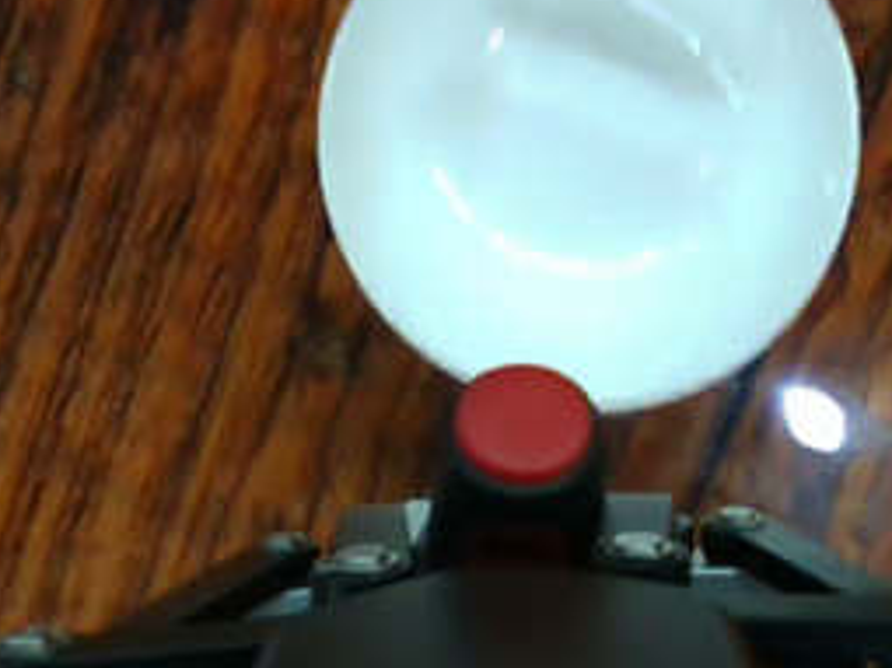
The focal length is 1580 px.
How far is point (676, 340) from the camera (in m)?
0.472
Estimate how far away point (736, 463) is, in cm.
52.8
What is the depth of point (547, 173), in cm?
51.2
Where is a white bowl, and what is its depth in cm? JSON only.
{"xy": [592, 113], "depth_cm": 51.3}
